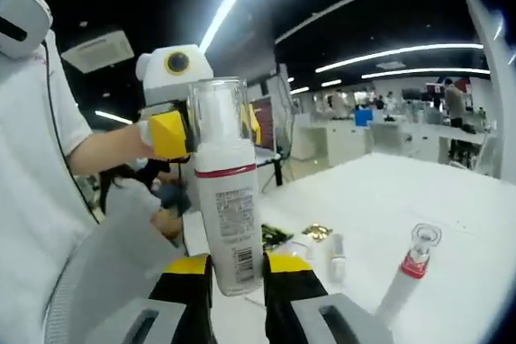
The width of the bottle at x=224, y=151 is 27 millimetres.
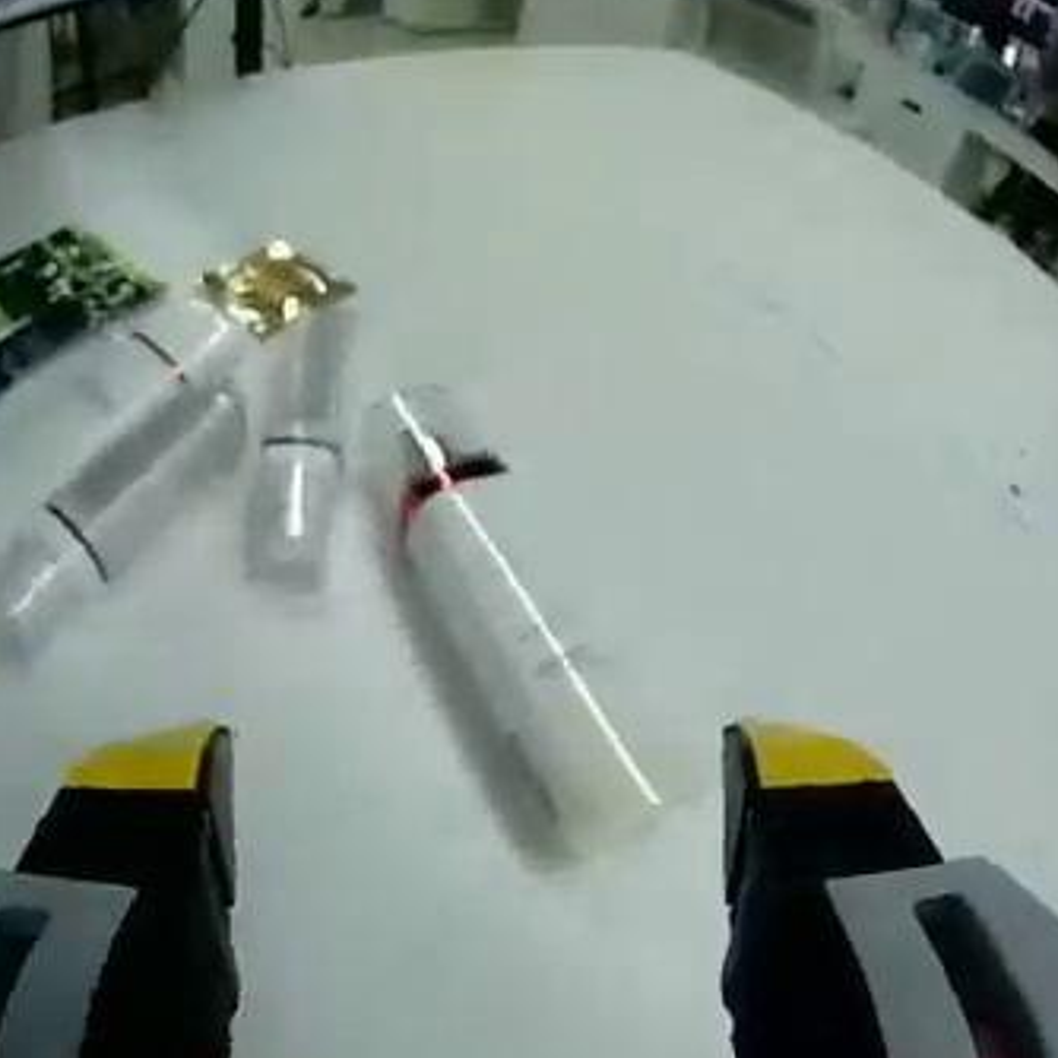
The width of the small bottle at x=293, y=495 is 28 millimetres.
